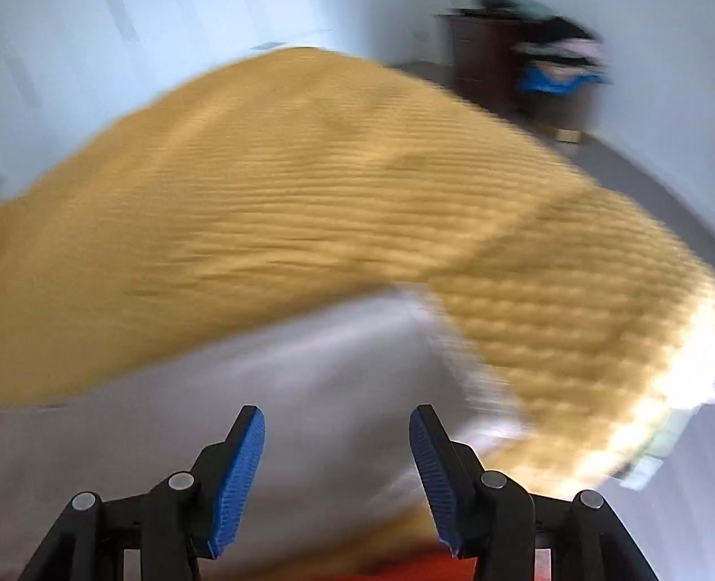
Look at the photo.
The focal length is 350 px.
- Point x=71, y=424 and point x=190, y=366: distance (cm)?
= 16.4
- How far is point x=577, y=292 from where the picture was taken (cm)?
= 24.1
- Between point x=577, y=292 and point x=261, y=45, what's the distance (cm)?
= 232.3
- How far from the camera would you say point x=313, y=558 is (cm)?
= 15.4
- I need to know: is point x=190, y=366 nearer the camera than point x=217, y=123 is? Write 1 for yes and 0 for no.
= 1
